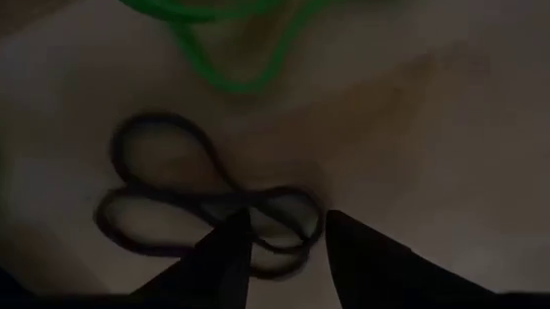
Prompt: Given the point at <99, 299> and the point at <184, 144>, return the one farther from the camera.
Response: The point at <184, 144>.

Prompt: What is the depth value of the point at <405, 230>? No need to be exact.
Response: 12 cm.

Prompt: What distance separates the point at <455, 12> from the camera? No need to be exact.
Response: 9 cm.

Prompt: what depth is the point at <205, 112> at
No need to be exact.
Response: 9 cm.

